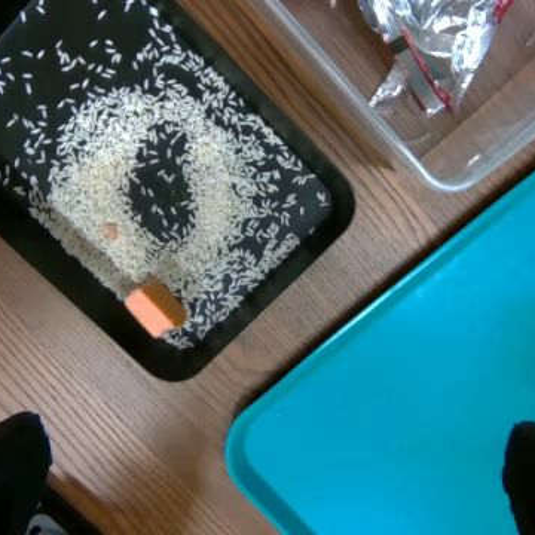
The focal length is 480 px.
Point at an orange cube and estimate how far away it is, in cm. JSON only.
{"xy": [152, 303], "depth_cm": 32.2}
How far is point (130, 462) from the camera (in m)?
0.38
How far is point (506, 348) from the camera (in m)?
0.37
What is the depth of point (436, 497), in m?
0.39
